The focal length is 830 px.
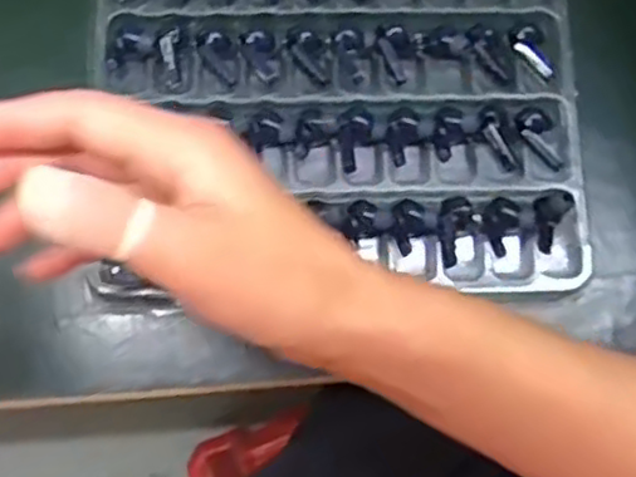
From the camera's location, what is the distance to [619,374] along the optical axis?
1.011 ft

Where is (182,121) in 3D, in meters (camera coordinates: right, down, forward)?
(-0.044, -0.039, 0.265)

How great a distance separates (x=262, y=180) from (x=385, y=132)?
0.177 meters

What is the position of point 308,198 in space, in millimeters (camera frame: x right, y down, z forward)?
(-5, -21, 421)

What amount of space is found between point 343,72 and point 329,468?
23.1 cm

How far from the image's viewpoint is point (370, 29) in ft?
1.445

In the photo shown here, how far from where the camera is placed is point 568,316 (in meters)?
0.463

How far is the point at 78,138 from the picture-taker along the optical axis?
0.878ft

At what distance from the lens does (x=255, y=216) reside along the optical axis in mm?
261

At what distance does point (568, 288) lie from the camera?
42.6cm

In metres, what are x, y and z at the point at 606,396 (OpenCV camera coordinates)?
(0.097, 0.052, 0.296)

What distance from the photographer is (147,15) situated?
427mm

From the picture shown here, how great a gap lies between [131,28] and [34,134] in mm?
176

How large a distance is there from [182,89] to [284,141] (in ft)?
0.199

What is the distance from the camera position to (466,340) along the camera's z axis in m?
0.284

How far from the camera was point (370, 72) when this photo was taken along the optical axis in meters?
0.435
